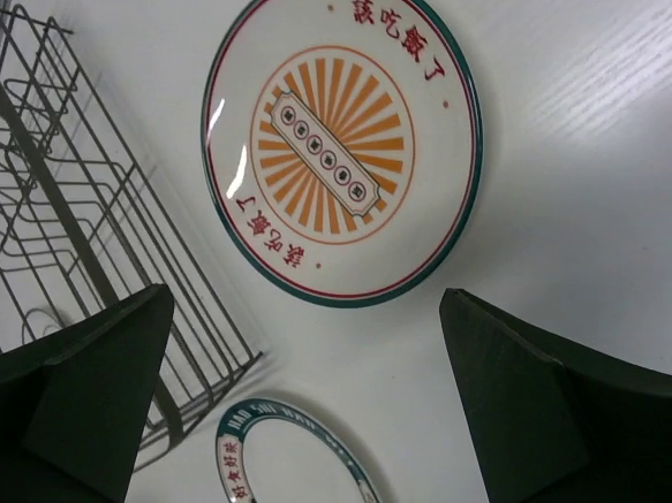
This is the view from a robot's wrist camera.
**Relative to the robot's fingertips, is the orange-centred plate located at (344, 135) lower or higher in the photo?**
The orange-centred plate located at (344, 135) is higher in the photo.

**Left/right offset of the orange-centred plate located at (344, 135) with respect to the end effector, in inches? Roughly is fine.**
Maybe 1 in right.

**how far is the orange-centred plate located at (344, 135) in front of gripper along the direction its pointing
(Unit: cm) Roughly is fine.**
Around 15 cm forward.

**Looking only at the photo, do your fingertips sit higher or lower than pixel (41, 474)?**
In the photo, the fingertips appear higher than pixel (41, 474).

